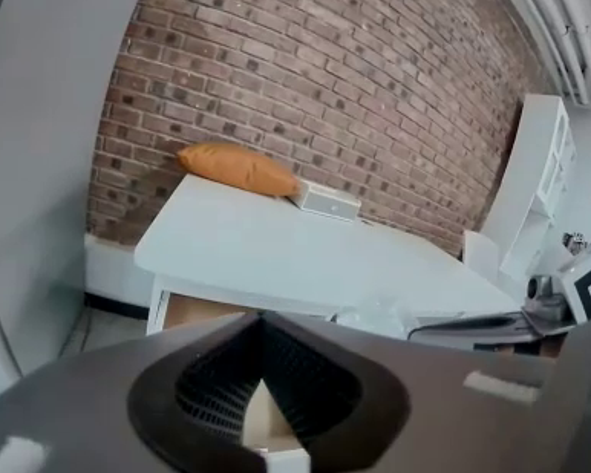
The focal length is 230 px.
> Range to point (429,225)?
Maybe 1308 millimeters.
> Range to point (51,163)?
Maybe 343 millimeters.
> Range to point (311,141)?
Maybe 846 millimeters.
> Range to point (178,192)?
Maybe 468 millimeters.
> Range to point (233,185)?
Maybe 672 millimeters.
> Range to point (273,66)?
Maybe 669 millimeters.
